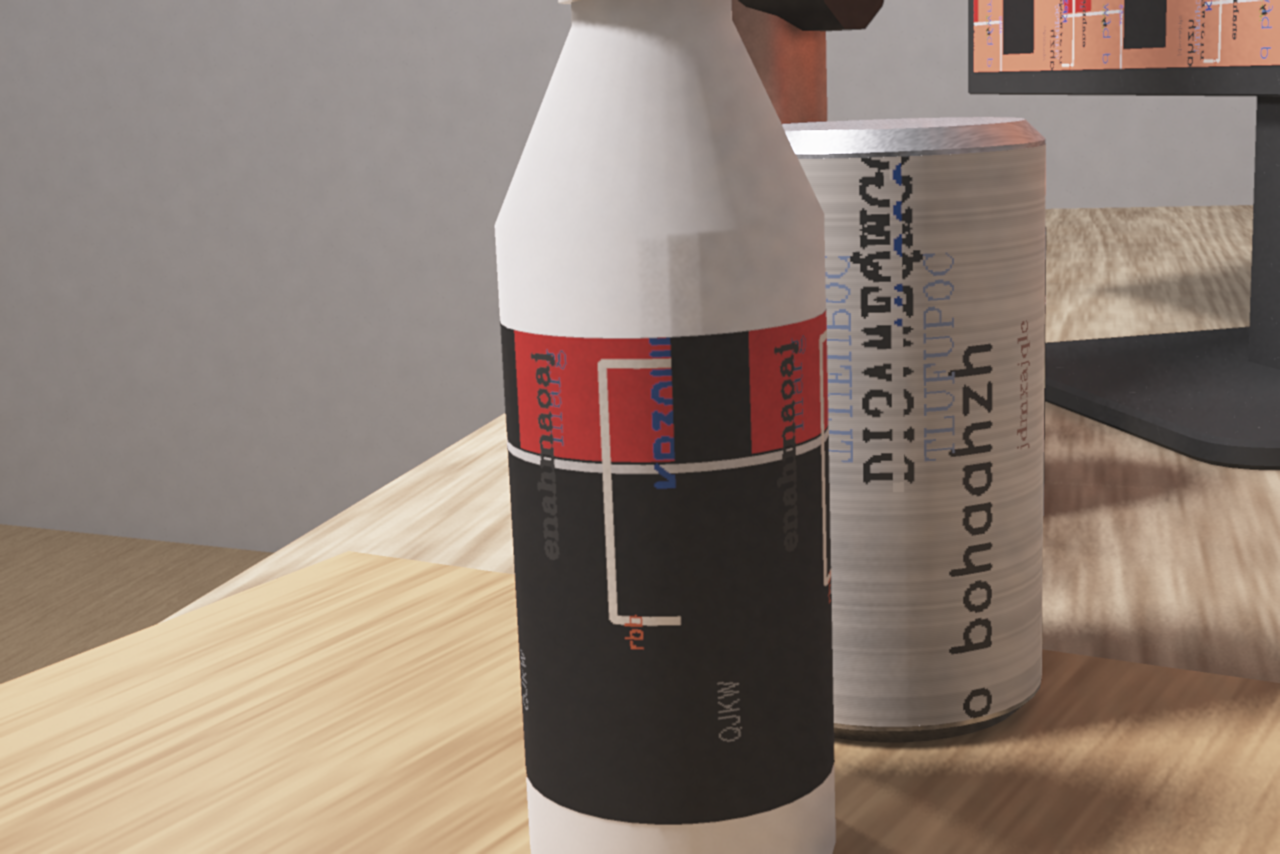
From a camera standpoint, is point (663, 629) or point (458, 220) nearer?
point (663, 629)

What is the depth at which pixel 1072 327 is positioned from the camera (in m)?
0.871

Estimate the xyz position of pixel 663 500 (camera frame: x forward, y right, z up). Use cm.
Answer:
(26.6, 0.4, -1.1)

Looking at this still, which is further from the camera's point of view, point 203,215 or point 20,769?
point 203,215

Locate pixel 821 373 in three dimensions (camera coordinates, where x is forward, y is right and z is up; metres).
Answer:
(0.280, 0.030, 0.009)

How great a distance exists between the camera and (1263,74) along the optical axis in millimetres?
657

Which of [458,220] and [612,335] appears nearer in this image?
[612,335]

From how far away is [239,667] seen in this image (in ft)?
1.335

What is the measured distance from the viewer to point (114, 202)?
12.275ft

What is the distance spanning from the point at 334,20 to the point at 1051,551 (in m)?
3.127

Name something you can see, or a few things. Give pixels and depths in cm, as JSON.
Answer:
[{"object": "can", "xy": [933, 418], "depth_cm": 32.8}]

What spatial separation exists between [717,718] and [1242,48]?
0.493 m

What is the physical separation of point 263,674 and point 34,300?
3.746 meters

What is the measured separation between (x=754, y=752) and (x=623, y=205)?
91 millimetres

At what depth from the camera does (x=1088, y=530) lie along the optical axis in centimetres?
49.8

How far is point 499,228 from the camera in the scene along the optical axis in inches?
10.90

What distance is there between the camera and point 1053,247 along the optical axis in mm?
1238

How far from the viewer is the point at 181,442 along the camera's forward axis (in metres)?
3.795
